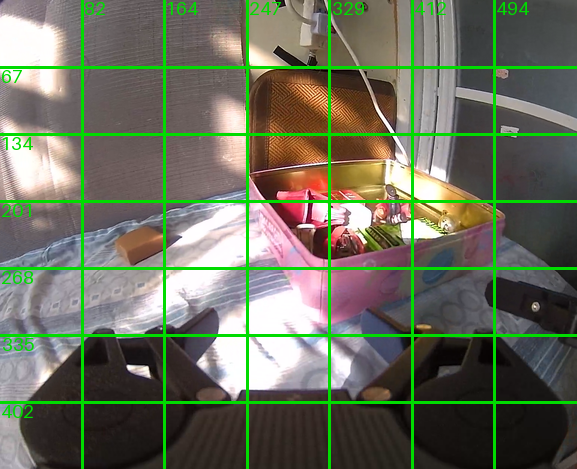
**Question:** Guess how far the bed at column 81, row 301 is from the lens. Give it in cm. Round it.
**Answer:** About 28 centimeters from the camera.

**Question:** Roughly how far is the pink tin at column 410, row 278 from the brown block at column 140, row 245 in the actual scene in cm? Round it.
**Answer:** Best guess: 35 centimeters.

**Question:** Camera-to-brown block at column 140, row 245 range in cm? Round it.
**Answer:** Somewhere near 36 centimeters.

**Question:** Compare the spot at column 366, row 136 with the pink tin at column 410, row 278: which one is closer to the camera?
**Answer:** the pink tin at column 410, row 278

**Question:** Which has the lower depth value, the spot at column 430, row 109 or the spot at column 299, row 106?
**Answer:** Pretty sure it's the spot at column 299, row 106.

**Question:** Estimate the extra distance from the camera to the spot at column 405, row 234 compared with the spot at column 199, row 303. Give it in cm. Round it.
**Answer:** By about 7 centimeters.

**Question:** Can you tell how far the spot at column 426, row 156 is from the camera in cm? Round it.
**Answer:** 60 centimeters or so.

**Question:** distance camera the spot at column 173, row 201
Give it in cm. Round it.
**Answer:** The camera is 46 centimeters from the spot at column 173, row 201.

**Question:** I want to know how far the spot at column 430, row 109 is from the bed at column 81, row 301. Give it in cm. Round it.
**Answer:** 75 centimeters

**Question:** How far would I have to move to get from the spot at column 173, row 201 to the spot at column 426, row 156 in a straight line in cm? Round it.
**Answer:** I'd say 56 centimeters.

